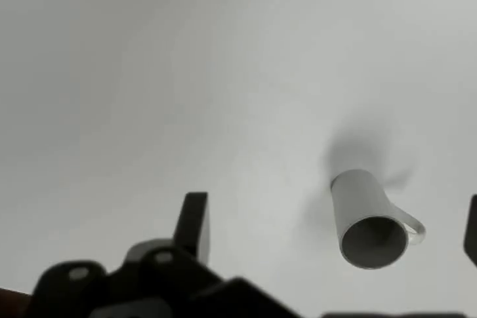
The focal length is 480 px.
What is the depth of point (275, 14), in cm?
59.0
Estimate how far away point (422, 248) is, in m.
0.760
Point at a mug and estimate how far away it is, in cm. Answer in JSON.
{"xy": [377, 230], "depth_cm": 65.2}
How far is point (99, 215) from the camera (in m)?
0.734
